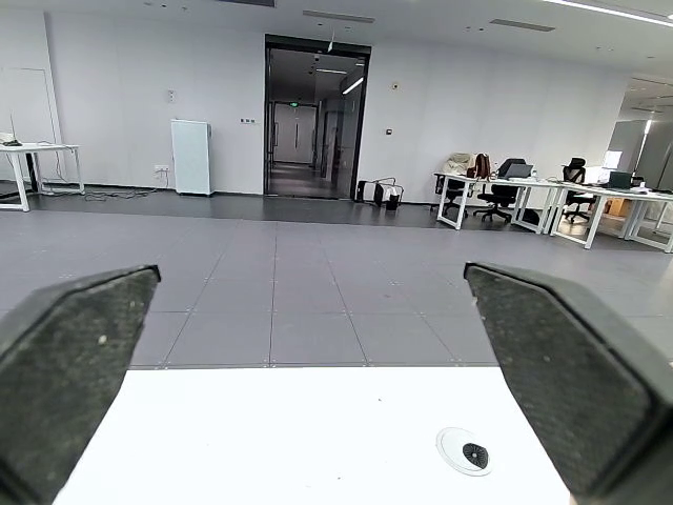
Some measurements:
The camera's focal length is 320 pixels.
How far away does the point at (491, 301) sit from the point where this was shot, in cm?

8.5 cm

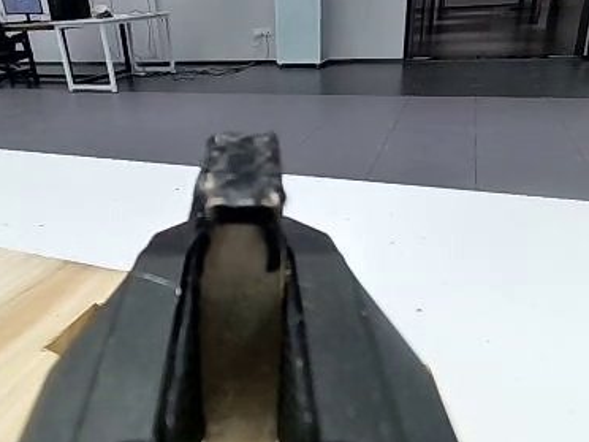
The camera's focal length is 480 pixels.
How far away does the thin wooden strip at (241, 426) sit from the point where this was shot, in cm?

8.0 cm

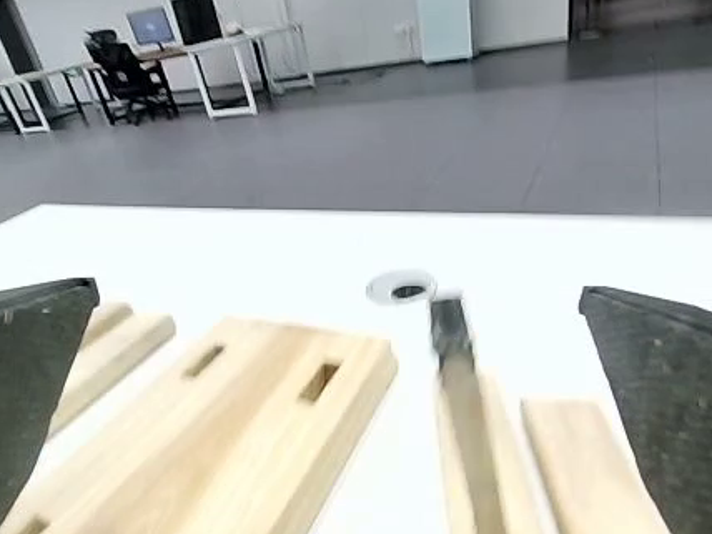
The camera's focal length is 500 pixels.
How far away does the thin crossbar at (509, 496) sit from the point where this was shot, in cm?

21.4 cm

